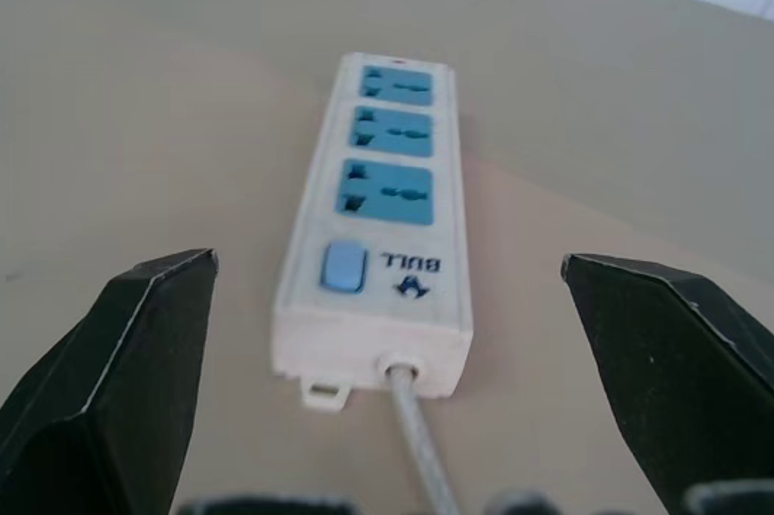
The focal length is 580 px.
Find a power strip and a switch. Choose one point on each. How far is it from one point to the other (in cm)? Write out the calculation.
Power strip: pixel (375, 285), depth ≈ 18.2 cm
Switch: pixel (346, 257), depth ≈ 18.6 cm
Offset across the image ≈ 1.2 cm
Depth offset = 18.6 - 18.2 = 0.4 cm
Total distance = √(offset across the image² + depth offset²) = √(1.2² + 0.4²) = 1.3 cm
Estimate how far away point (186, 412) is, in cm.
8.5
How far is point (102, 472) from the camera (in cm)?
6.1
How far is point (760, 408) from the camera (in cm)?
6.0
